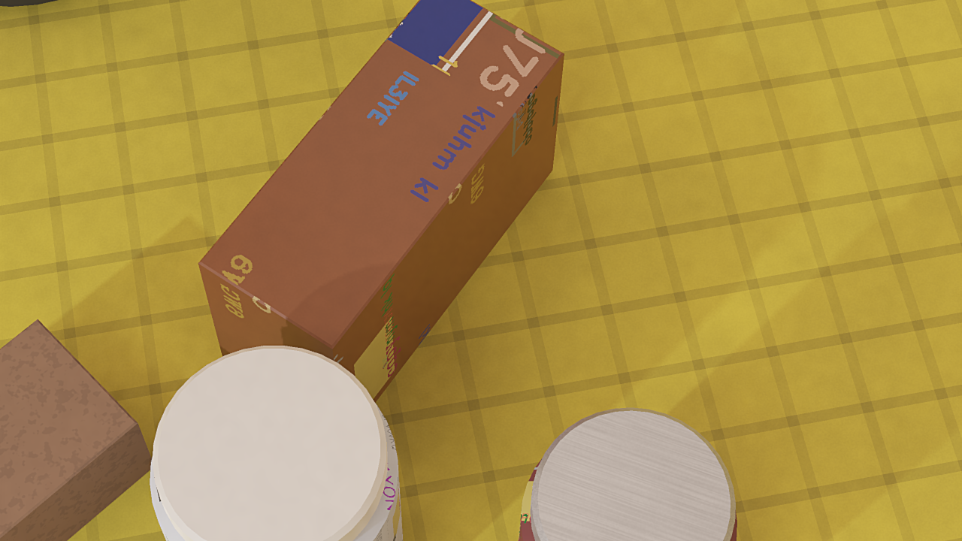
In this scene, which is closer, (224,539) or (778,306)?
(224,539)

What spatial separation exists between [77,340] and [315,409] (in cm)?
18.0

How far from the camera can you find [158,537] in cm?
73.7

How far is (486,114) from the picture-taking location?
0.717 meters

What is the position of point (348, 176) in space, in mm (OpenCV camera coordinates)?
(-49, -35, 704)

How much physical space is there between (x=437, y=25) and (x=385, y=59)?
2.5cm

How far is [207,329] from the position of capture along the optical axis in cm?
77.7

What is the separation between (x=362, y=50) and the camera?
83.8cm

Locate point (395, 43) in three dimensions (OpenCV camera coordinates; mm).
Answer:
(-33, -87, 730)

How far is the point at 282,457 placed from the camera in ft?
2.049

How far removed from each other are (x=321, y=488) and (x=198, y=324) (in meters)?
0.177

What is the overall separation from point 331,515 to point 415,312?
5.69 inches

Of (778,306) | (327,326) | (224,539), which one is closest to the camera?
(224,539)

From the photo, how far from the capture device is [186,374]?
76.8 centimetres

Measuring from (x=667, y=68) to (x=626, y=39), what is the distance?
0.023 m

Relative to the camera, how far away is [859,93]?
0.832 meters

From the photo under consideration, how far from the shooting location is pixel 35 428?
2.316 ft

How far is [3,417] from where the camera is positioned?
2.322ft

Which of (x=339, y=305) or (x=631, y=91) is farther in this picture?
(x=631, y=91)

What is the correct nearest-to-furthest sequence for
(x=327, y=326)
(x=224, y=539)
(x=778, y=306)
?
(x=224, y=539) < (x=327, y=326) < (x=778, y=306)

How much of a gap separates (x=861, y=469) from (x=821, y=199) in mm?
122

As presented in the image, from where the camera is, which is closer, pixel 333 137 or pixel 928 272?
pixel 333 137

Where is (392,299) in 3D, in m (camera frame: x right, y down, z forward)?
(-0.033, 0.011, 0.706)
